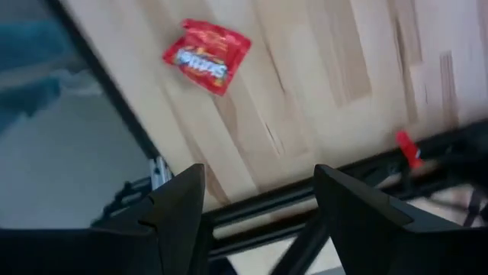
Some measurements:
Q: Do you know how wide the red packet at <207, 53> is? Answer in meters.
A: roughly 0.067m
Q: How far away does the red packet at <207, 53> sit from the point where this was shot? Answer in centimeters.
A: Roughly 26.7cm.
